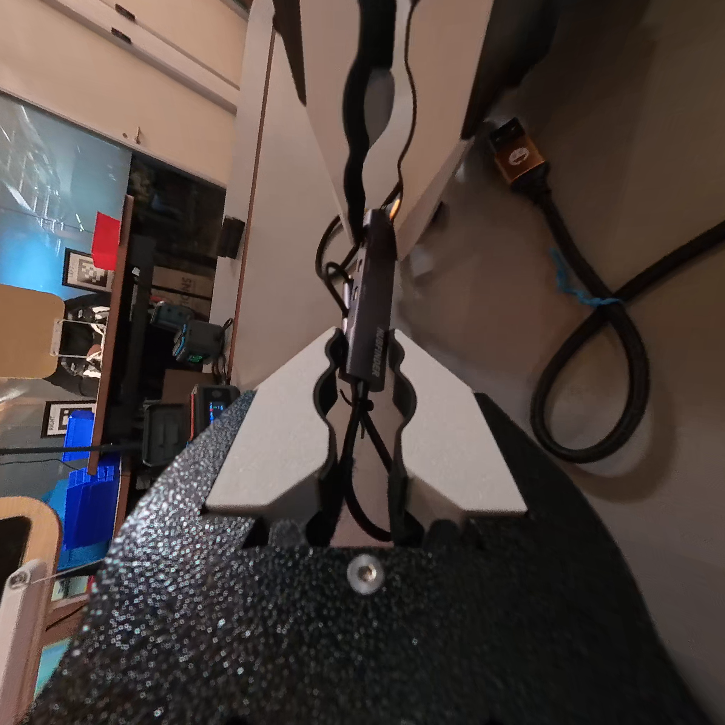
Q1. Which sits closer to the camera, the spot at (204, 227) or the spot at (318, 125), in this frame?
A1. The spot at (318, 125).

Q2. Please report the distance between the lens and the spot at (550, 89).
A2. 12.5 cm.

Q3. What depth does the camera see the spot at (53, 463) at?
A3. 281.2 cm.

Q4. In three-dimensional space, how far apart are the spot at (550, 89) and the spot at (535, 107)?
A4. 0.7 cm.

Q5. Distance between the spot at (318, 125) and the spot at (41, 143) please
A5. 428.3 cm.

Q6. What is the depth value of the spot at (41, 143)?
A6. 272.6 cm.

